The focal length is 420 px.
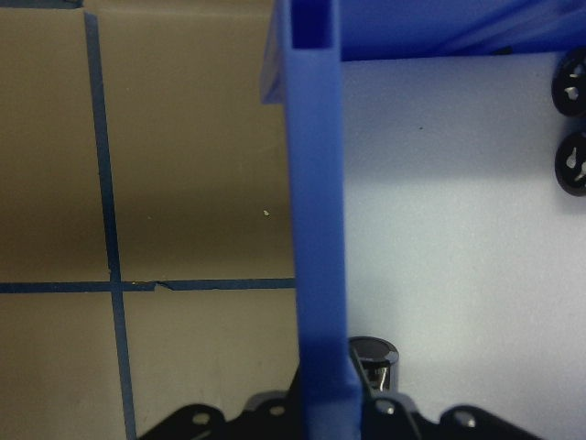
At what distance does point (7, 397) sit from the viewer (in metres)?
0.410

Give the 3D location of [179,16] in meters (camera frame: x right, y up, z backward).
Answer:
(-0.096, 0.165, -0.344)

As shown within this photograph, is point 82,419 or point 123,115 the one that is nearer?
point 123,115

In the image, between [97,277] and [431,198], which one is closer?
[431,198]

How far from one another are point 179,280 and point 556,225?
1.080ft

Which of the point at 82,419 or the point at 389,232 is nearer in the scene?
the point at 389,232

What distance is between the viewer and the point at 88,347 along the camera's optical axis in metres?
0.404

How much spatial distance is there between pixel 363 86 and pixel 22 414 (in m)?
0.445

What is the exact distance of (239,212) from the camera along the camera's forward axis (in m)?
0.385

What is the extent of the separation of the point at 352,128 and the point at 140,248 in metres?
0.218

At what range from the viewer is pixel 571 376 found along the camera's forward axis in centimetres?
37.8

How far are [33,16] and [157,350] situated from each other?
0.308 meters

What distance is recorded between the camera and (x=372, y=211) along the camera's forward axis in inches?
13.24

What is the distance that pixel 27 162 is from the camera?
36.2 cm

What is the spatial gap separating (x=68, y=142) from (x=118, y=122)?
0.047 metres

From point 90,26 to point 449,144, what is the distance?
302 millimetres

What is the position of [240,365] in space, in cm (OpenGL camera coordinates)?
(-5.6, -14.5, -42.0)

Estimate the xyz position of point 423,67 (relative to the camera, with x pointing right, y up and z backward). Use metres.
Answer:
(0.094, 0.113, -0.315)

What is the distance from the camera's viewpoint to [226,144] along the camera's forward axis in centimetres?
37.0

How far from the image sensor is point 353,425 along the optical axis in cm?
11.6

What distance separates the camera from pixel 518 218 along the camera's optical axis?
1.126ft
